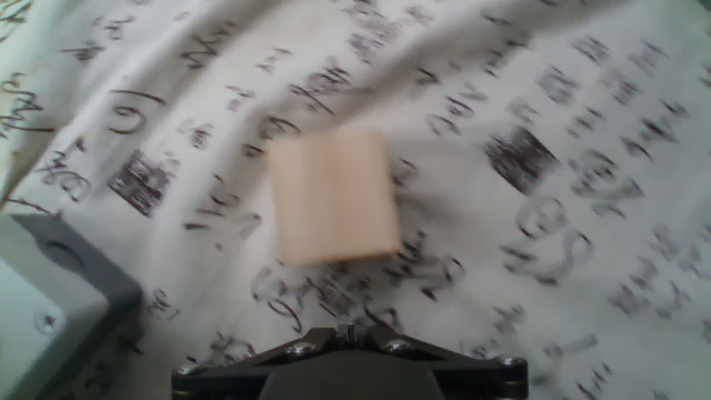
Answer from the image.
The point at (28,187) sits 29.4 cm from the camera.
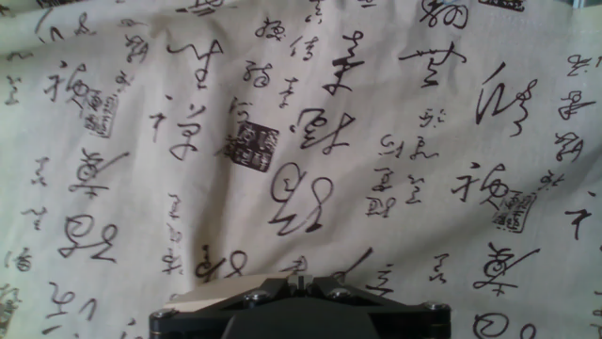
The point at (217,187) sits 29.5 cm from the camera.
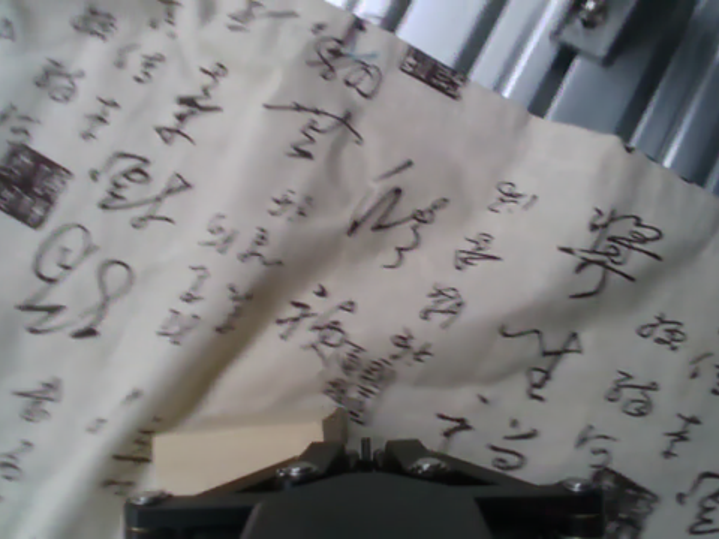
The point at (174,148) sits 30.7 cm from the camera.
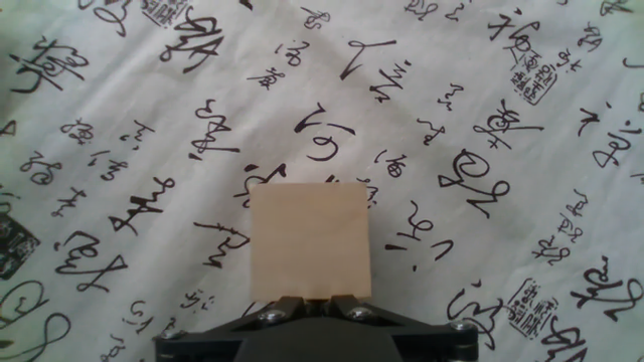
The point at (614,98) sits 31.2 cm from the camera.
